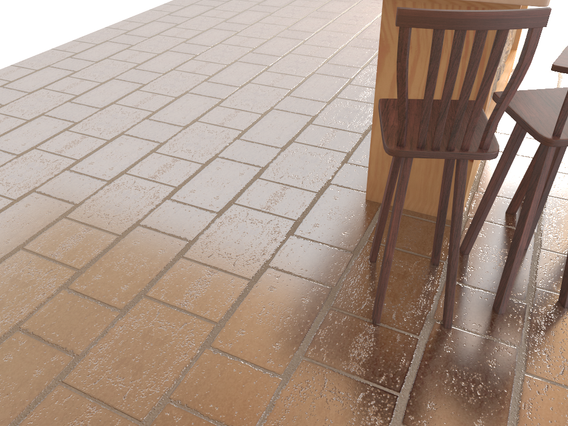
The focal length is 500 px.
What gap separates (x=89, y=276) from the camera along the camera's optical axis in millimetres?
2464

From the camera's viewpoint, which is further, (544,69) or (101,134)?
(544,69)

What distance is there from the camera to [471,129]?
1.61 metres

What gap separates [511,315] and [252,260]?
123cm

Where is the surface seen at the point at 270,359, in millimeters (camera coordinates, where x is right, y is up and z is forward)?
(-56, -600, 2042)

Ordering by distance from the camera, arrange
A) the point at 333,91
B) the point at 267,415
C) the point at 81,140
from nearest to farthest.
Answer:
1. the point at 267,415
2. the point at 81,140
3. the point at 333,91

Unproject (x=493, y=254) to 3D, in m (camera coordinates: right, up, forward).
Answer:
(1.05, -0.21, 2.52)

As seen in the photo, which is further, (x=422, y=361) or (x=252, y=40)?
(x=252, y=40)

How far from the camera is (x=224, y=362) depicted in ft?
6.69

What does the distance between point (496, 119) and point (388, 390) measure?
1.07m

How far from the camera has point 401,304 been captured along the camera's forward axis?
2.27 meters

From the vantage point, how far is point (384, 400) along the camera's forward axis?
1.88m

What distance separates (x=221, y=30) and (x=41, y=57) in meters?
1.91

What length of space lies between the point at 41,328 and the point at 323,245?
1.38 meters

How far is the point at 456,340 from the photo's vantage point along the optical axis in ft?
6.87

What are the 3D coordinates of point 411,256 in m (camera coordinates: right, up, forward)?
(0.64, -0.22, 2.52)

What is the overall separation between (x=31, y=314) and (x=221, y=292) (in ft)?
2.84

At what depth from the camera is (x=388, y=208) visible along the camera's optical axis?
7.32ft

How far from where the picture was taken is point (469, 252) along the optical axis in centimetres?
251

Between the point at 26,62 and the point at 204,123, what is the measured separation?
2453 mm

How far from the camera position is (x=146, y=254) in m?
2.58

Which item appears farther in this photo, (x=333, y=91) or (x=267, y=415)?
(x=333, y=91)

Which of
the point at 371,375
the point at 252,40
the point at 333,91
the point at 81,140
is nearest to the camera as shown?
the point at 371,375
